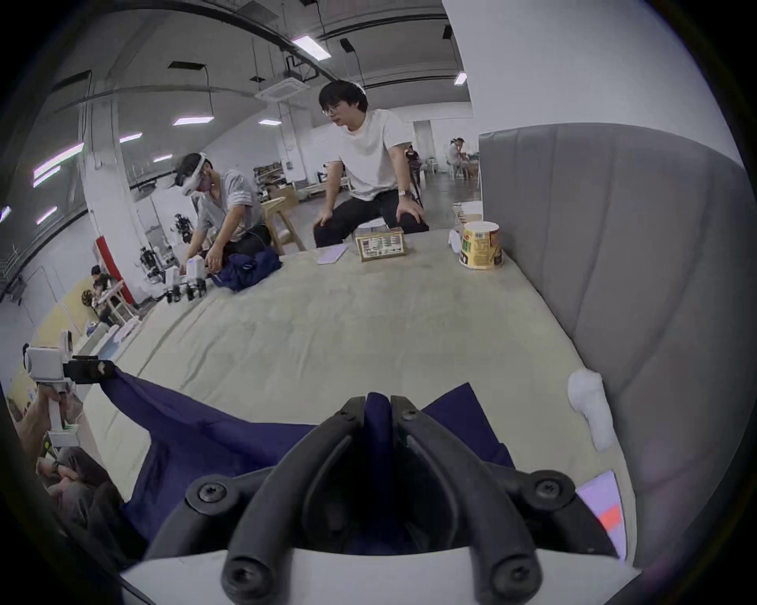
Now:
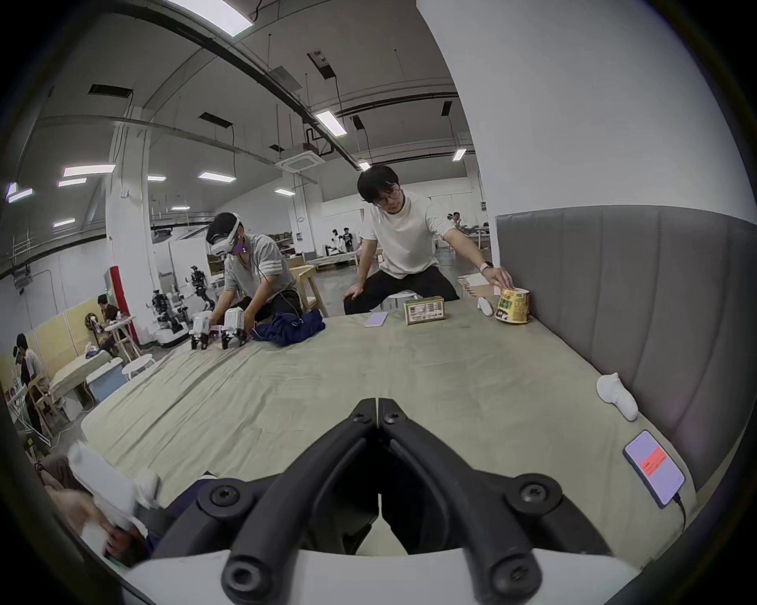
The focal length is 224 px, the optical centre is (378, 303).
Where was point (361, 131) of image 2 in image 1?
[351, 54]
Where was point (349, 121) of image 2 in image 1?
[335, 44]
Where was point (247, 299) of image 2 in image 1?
[212, 242]
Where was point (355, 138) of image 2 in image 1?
[342, 61]
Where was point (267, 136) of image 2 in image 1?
[244, 70]
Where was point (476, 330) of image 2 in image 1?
[437, 271]
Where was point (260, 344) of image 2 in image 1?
[218, 291]
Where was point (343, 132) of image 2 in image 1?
[327, 56]
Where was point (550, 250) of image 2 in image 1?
[537, 179]
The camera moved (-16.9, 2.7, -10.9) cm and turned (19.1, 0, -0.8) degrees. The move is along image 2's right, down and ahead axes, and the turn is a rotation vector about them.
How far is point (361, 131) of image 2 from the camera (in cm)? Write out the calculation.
In image 1: (351, 54)
Lens distortion: too large to triangulate
Estimated depth ≈ 702.6 cm
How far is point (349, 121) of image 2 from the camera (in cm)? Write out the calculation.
In image 1: (335, 44)
Lens distortion: too large to triangulate
Estimated depth ≈ 621.6 cm
